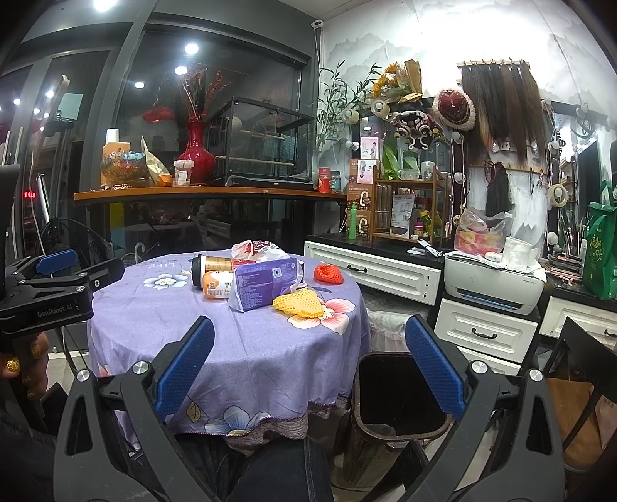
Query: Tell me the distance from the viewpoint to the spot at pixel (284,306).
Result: 46.3 centimeters
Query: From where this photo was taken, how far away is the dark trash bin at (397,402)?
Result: 57.7 centimeters
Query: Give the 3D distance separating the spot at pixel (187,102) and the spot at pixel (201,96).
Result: 11.1 centimeters
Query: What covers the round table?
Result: A purple floral tablecloth
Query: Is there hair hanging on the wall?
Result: Yes, several long lengths
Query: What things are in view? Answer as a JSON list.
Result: ["round table", "tablecloth", "purple packet", "yellow mesh item", "red mesh item", "trash bin", "red vase", "glass tank", "printer", "white drawers", "hair extensions", "green bag"]
